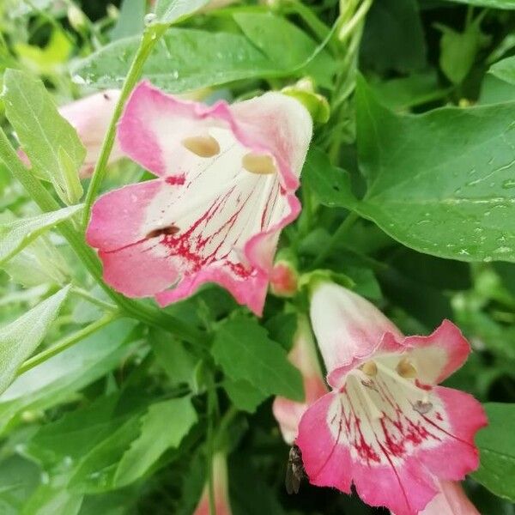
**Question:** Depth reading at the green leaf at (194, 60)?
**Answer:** 22.4 cm

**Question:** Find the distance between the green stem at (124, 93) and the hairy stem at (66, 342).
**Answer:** 4.4 cm

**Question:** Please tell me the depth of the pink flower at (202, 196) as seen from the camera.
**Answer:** 20.6 cm

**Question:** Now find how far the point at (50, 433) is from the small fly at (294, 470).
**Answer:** 5.4 cm

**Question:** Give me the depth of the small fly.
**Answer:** 21.2 cm

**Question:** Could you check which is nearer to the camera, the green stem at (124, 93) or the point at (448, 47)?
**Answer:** the green stem at (124, 93)

